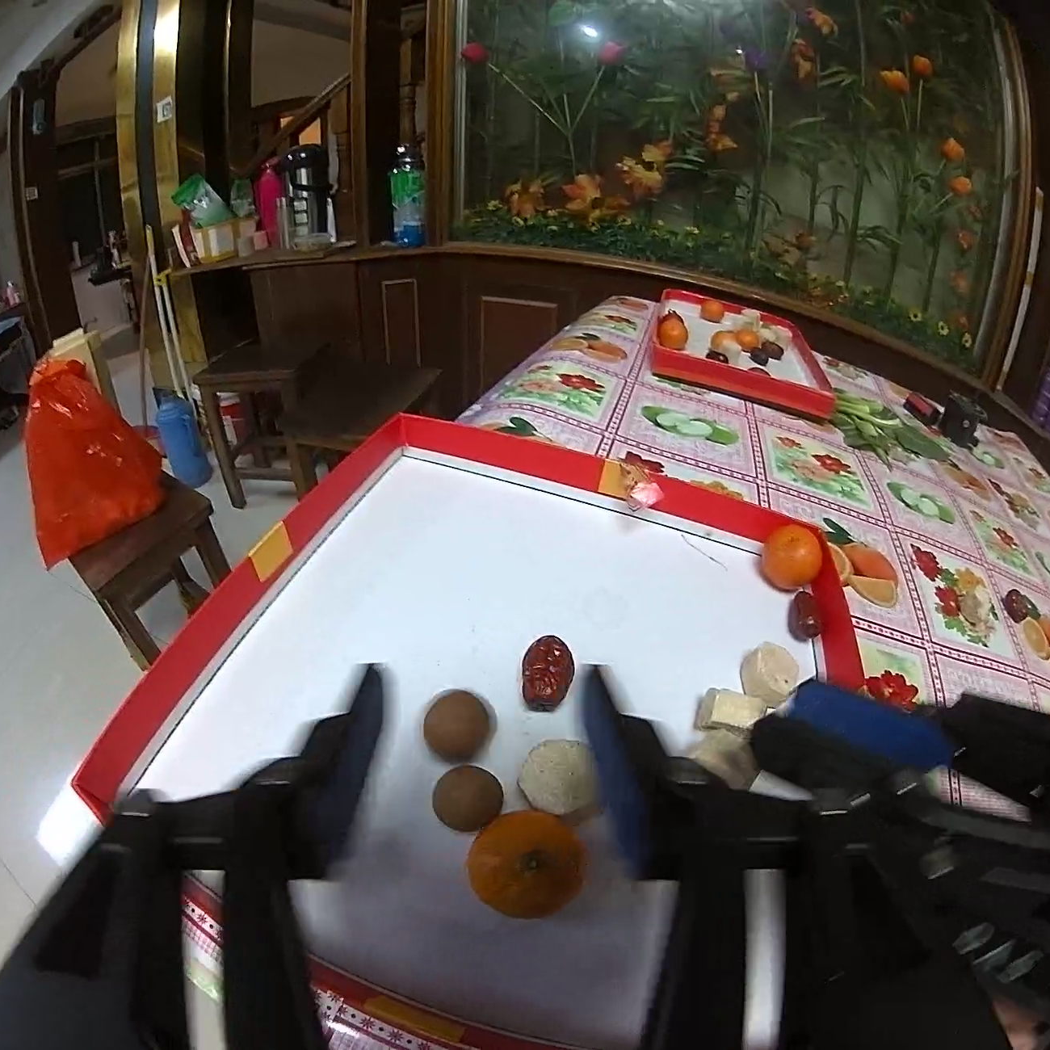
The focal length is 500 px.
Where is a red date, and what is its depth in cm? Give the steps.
Pixel: (548, 671)
Opposite edges: (548, 635), (548, 711)
Span in pixels = 711 - 635 = 76 px
True span ≈ 2.9 cm
Depth = focal length * true span / span in pixels = 500 * 2.9 / 76 = 19.1 cm
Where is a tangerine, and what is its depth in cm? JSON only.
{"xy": [526, 863], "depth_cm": 11.1}
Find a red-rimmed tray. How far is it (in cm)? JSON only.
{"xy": [199, 623], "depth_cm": 17.2}
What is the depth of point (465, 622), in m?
0.211
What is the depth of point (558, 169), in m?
1.080
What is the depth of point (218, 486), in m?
1.597
